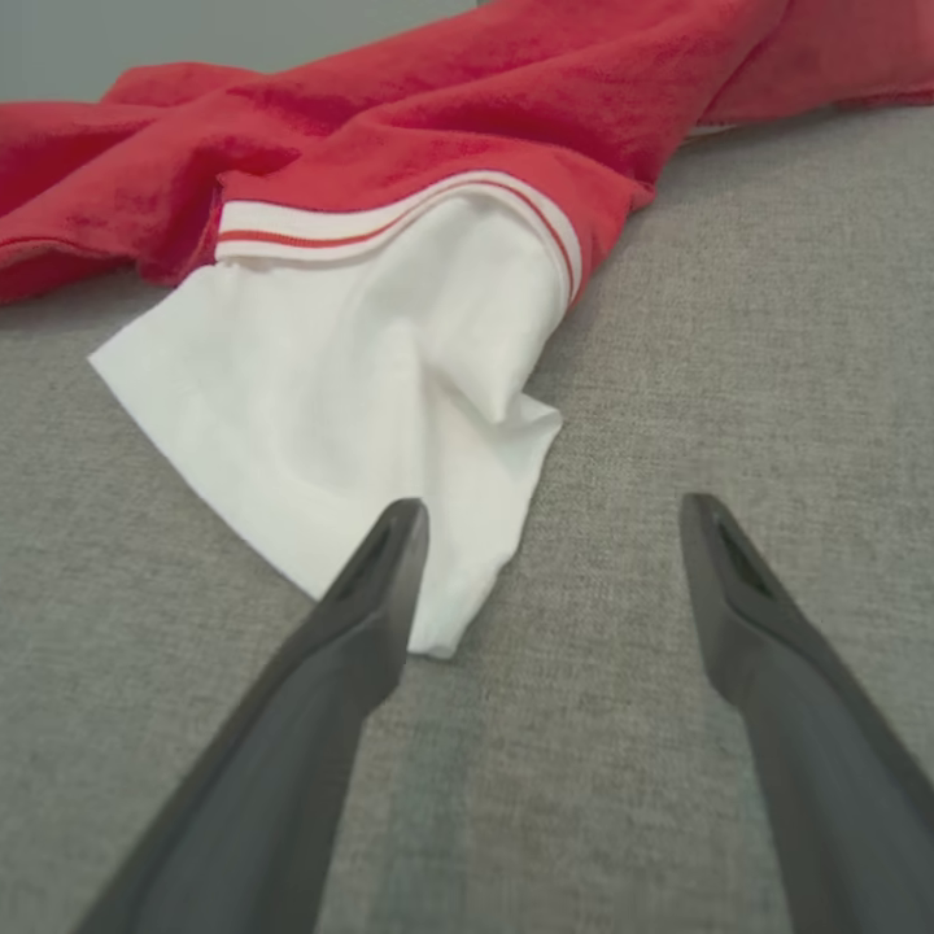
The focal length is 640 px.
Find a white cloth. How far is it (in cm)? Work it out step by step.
Pixel: (319, 374)
Edge pixels: (238, 532), (563, 255)
Size in the image = sqrt((563 - 238)^2 + (532 - 255)^2) = 427 px
True size: about 9.5 cm
Depth = focal length * true size / size in the image = 640 * 9.5 / 427 = 14.2 cm
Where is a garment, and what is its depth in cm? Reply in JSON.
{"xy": [383, 196], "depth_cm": 17.6}
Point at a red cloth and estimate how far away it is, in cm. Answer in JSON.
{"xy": [550, 92], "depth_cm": 17.8}
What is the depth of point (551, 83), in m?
0.18
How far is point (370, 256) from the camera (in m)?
0.17
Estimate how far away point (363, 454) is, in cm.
14.0
